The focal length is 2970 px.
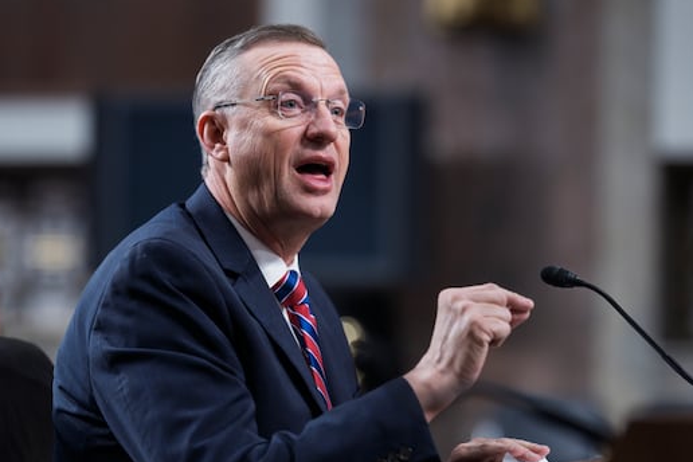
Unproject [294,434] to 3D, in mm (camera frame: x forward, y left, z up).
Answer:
(4382, 76, -300)

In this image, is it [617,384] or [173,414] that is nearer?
[173,414]

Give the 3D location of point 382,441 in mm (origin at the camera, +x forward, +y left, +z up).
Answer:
(4276, -51, -303)

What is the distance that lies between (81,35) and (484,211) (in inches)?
116

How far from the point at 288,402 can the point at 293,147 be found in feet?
2.02

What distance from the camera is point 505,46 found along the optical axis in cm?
1648

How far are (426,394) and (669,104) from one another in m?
11.3

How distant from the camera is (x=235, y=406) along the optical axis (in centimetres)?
428

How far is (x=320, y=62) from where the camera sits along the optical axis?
5.20 m

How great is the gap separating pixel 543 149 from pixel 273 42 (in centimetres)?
1126

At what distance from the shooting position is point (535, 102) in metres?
16.3

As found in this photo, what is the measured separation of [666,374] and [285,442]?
11.5 metres

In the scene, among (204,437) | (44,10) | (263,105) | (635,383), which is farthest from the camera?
(44,10)

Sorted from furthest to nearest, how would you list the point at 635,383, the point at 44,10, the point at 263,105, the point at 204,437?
the point at 44,10, the point at 635,383, the point at 263,105, the point at 204,437

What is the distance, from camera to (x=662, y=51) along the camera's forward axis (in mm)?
15503

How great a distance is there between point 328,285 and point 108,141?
1503 millimetres

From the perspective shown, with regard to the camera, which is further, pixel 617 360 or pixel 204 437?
pixel 617 360

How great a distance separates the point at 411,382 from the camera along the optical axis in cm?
437

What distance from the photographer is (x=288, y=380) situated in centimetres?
468

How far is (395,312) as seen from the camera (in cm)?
1704

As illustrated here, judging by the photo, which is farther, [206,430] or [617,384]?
[617,384]

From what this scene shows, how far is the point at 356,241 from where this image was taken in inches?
621

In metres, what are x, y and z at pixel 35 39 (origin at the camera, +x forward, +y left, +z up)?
(18.29, 1.91, 1.18)
